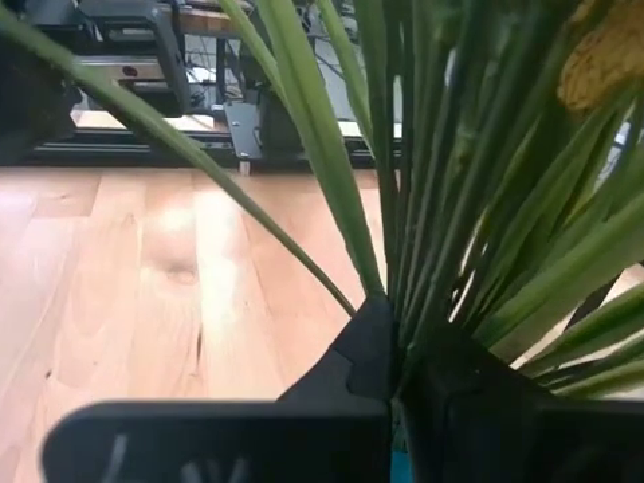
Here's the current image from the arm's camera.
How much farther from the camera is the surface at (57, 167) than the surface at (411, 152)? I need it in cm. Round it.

41 centimeters

